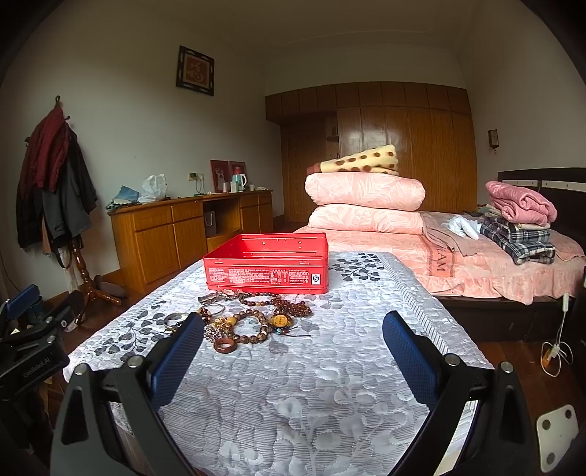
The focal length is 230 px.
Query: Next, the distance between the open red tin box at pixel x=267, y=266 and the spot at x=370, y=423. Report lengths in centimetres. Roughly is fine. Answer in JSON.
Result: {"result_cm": 31}
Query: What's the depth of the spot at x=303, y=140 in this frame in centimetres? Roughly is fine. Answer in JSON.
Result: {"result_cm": 407}
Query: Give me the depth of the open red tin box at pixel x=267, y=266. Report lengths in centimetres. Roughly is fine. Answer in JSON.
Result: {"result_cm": 40}
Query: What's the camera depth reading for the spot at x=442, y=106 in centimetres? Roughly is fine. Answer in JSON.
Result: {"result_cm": 245}
